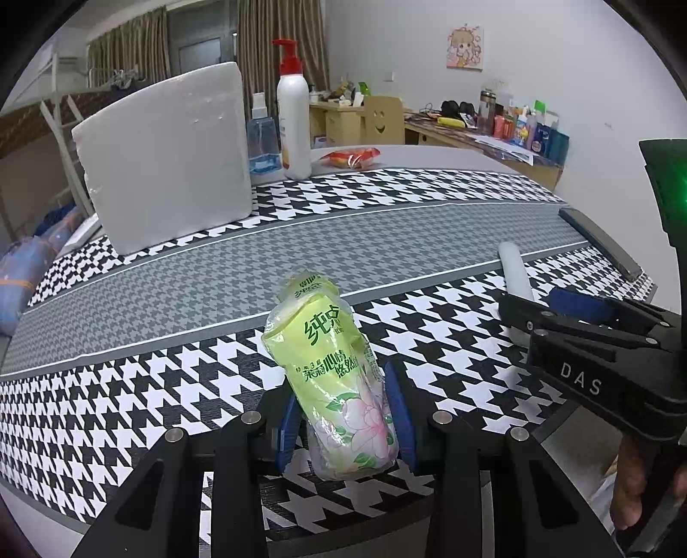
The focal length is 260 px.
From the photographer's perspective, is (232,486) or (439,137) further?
(439,137)

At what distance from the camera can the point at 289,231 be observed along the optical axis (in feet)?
0.758

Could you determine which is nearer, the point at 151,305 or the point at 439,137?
the point at 151,305

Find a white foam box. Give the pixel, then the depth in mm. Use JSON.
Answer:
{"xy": [168, 155], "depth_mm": 171}

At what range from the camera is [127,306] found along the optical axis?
0.164 meters

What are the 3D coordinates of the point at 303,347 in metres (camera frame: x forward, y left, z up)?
(0.097, 0.016, -0.018)

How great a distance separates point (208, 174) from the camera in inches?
7.93

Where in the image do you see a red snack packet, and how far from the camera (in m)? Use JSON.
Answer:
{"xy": [350, 157], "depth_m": 0.346}

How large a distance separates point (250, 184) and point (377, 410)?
0.234m

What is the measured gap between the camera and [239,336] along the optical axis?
0.484ft

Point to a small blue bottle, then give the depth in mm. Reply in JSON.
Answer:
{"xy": [261, 142], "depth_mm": 328}

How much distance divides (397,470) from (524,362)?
0.330 feet

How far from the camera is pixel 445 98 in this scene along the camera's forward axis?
4.018 ft

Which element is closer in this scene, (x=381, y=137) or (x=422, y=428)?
(x=422, y=428)

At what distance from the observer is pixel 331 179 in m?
0.325

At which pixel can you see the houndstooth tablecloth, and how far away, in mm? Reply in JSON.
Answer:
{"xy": [129, 386], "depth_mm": 116}

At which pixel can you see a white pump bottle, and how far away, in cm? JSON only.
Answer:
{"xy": [293, 112], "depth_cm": 25.9}

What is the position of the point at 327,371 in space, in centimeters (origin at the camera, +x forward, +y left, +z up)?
(9.3, 0.6, -2.6)

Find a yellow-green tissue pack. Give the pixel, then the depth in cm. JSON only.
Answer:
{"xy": [331, 344], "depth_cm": 9.8}

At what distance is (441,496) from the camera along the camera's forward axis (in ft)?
0.155

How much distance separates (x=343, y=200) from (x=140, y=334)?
0.236m

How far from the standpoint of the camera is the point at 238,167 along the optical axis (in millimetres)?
209

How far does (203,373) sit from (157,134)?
0.205 meters
